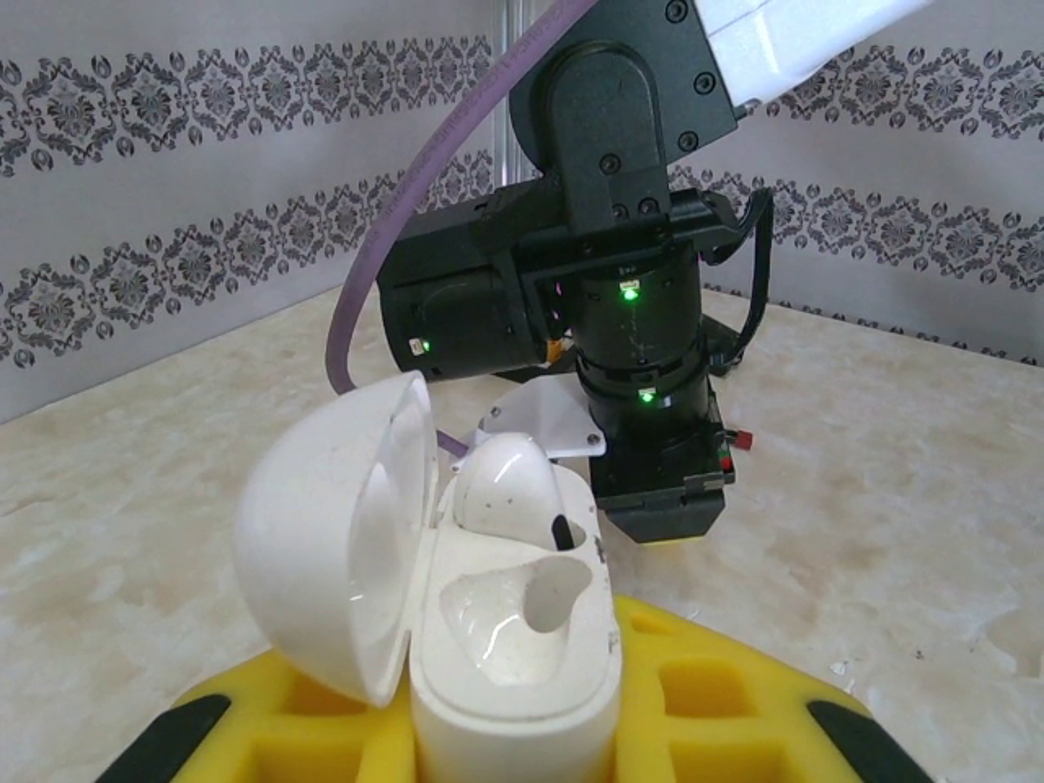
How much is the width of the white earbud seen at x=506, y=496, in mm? 13
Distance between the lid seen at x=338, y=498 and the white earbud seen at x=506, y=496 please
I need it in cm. 2.4
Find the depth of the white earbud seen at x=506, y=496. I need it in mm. 77
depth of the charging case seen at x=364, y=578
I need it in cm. 5.7
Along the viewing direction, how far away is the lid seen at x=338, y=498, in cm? 5.8
